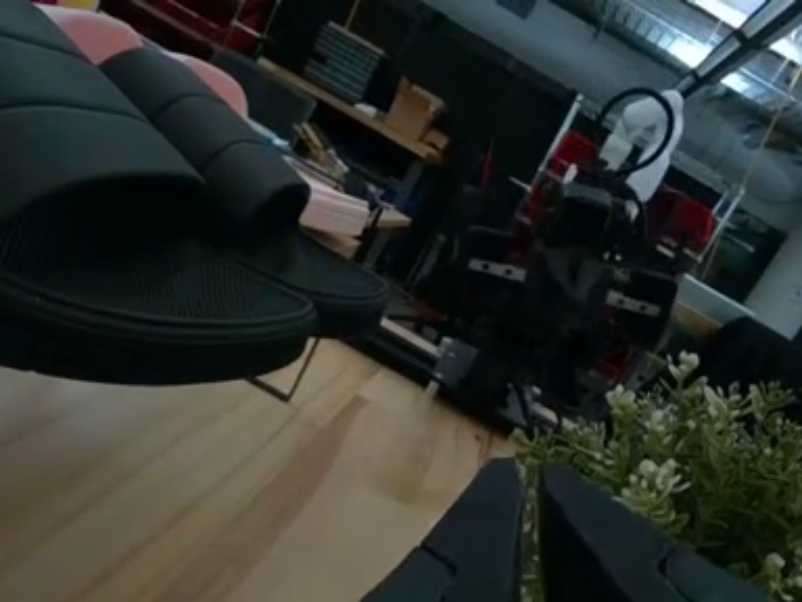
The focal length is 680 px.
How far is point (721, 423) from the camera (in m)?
0.251
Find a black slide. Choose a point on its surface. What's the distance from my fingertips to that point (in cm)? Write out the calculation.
Where the fingertips would meet: pixel (531, 501), depth: about 11.0 cm
Black slide: pixel (257, 189), depth: about 25.2 cm
Forward = object depth - fingertip depth = 25.2 - 11.0 = 14.2 cm
Right of the fingertips: about -8.9 cm
Down from the fingertips: about -9.2 cm
Total distance = sqrt(forward^2 + right^2 + down^2) = sqrt(14.2^2 + (-8.9)^2 + (-9.2)^2) = 19.1 cm
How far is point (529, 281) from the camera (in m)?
0.576
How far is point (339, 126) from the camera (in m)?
4.825
